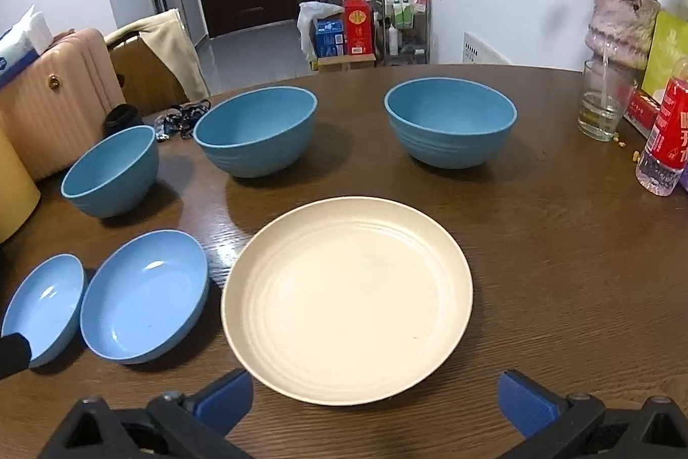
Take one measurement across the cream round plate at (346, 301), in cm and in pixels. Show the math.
True size ≈ 19.4 cm
Edge pixels: (222, 301), (472, 301)
Apparent size = 472 - 222 = 250 px
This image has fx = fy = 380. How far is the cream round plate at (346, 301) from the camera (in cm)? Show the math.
Distance = focal length · true size / apparent size = 380 · 19.4 / 250 = 29.5 cm
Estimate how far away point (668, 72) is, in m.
0.40
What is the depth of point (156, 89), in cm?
65.8
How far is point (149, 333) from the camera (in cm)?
29.1
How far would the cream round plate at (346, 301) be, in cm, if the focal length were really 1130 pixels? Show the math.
Distance = focal length · true size / apparent size = 1130 · 19.4 / 250 = 87.7 cm
